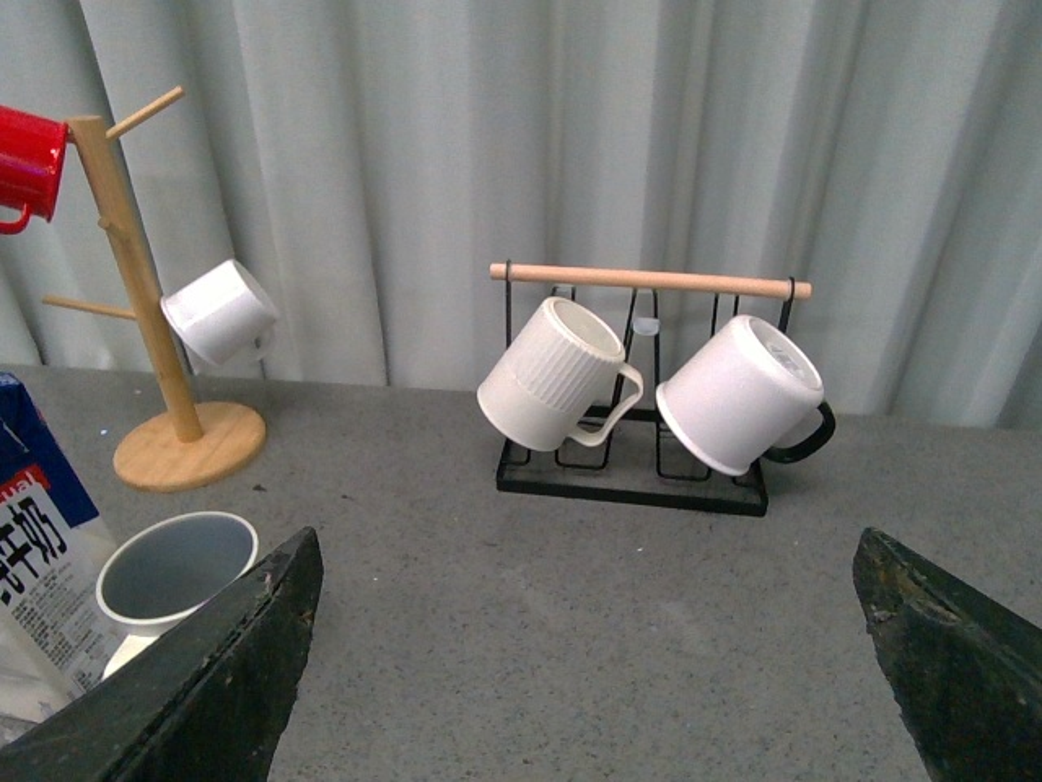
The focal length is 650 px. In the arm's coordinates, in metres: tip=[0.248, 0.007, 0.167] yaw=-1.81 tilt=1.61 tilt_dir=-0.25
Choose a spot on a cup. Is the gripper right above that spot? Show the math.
Cup: pixel (565, 357)
Spot straight below the gripper: below the image
Offset right in the image: about 0.020 m
Offset up in the image: about 0.348 m
Image right, in the arm's axes = (cos(yaw), sin(yaw)) = (cos(-1.81), sin(-1.81)) = (-0.237, -0.972)
Image up, in the arm's axes = (-sin(yaw), cos(yaw)) = (0.972, -0.237)
Move = offset right * image right + offset up * image up = 0.020 * (-0.237, -0.972) + 0.348 * (0.972, -0.237) = (0.334, -0.102) m
New position = tip + move = (0.248, 0.007) + (0.334, -0.102) = (0.582, -0.095) m
Length of the move = sqrt(0.334^2 + (-0.102)^2) = 0.349 m
Lined up (within 0.02 m)? 0.349 >= 0.02, so no
